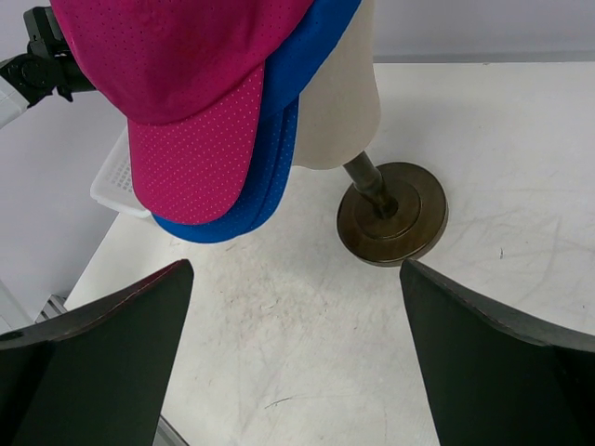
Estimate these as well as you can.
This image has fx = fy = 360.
Were the pink brim at (189, 163) dragged directly away from the gripper, would it drift right or left in this view?
(A) right
(B) left
B
Poking the pink cap at (178, 64) so it moves toward the image's vertical centre line: left or right side?
(A) left
(B) right
A
